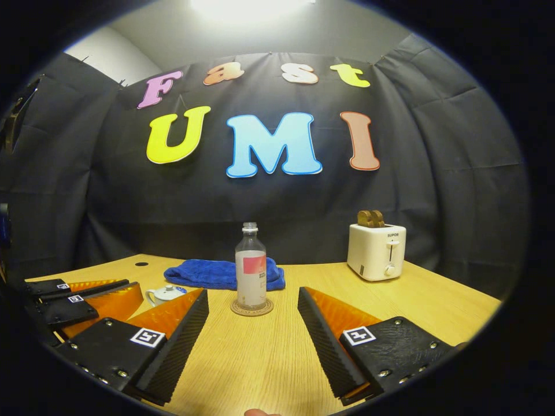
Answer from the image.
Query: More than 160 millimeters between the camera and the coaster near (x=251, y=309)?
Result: Yes.
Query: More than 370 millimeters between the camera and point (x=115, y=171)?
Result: Yes.
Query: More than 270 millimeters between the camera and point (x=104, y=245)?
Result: Yes.
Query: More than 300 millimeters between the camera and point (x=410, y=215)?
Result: Yes.
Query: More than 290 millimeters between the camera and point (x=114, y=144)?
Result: Yes.
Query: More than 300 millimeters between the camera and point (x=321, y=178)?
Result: Yes.
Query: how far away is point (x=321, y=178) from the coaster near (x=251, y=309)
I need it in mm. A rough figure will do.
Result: I get 511 millimeters.
